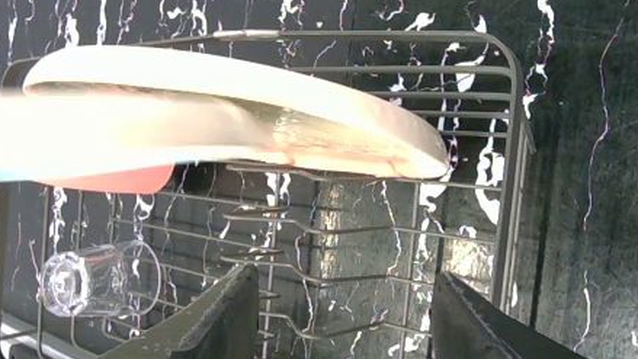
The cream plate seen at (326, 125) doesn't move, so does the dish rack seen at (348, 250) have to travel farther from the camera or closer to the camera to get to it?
closer
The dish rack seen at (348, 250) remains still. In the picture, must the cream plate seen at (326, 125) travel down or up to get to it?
down
